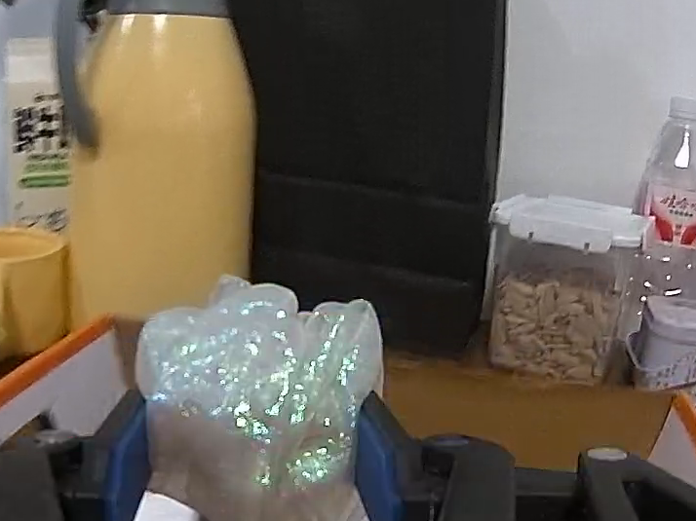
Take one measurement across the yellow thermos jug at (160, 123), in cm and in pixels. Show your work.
Real size ≈ 13.2 cm
Opposite edges: (68, 129), (254, 118)
Apparent size = √((254 − 68)² + (129 − 118)²) = 186 px
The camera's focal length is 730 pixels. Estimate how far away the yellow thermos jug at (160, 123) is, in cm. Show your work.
Depth = focal length × real size ÷ apparent size = 730 × 13.2 ÷ 186 = 51.8 cm
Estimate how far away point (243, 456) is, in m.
0.13
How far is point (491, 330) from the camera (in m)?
0.54
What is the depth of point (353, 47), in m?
0.56
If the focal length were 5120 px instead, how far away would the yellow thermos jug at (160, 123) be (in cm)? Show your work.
Depth = focal length × real size ÷ apparent size = 5120 × 13.2 ÷ 186 = 363.4 cm
